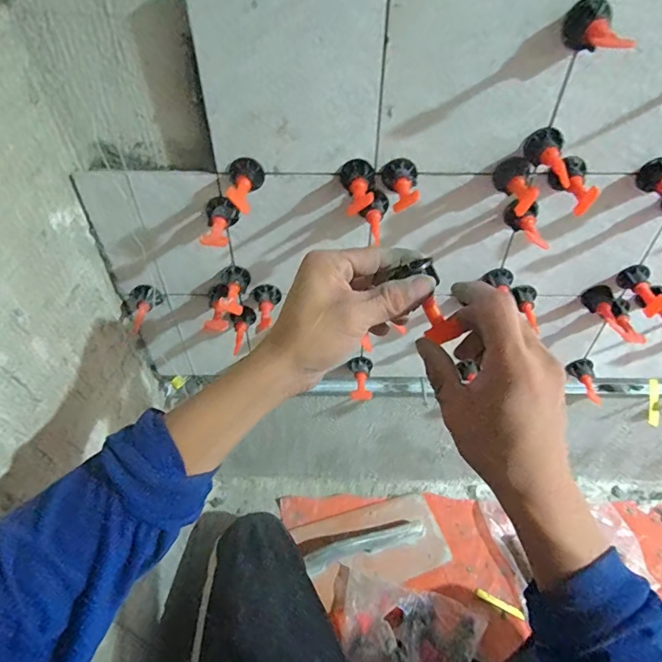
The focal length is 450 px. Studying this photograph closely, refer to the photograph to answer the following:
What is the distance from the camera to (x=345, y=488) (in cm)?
91.9

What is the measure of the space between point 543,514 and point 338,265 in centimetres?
19.8

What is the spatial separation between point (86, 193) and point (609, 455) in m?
0.913

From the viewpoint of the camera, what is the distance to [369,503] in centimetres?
88.8

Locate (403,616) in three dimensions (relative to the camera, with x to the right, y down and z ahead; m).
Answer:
(0.117, 0.463, 0.725)

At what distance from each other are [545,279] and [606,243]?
0.068 metres

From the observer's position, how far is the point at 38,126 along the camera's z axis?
1.265ft

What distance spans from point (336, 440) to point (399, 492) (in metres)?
0.210

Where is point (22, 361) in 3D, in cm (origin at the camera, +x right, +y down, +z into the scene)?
(-24.8, 2.4, 35.9)

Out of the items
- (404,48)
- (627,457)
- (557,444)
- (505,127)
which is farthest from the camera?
(627,457)

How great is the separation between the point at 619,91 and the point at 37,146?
49.4 cm

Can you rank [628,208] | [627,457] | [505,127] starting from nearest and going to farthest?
1. [505,127]
2. [628,208]
3. [627,457]

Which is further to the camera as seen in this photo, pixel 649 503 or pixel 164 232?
pixel 649 503

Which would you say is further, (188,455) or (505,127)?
(505,127)

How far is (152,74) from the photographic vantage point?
1.254 ft

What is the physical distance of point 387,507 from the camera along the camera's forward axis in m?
0.874

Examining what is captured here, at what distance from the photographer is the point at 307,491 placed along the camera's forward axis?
0.913 metres

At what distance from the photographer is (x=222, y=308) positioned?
0.483 metres

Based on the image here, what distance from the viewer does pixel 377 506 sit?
88.0cm

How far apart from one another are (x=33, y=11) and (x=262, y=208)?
0.230 metres

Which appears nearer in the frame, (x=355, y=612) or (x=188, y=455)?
(x=188, y=455)

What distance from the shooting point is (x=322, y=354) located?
0.289 metres

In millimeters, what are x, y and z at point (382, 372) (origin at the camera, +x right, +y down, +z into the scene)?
(74, 59, 632)
